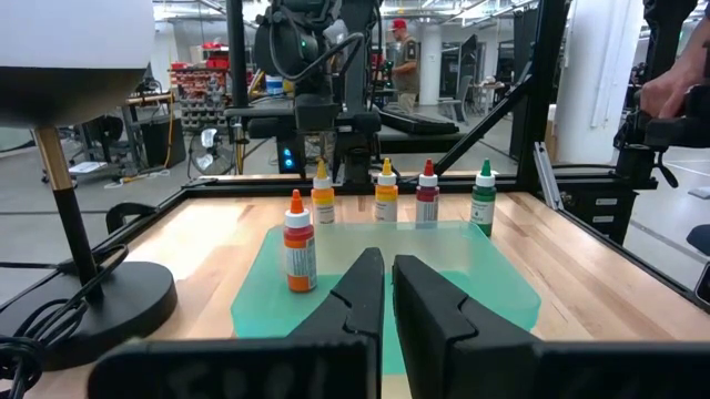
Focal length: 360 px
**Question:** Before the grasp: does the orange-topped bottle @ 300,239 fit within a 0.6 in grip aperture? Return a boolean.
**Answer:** False

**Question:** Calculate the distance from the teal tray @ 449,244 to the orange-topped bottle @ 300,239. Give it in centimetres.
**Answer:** 21.0 cm

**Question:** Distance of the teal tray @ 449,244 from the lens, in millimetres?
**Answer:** 498 mm

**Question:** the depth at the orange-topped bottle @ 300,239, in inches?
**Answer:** 16.6 in

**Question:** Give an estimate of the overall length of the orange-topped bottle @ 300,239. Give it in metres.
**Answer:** 0.127 m

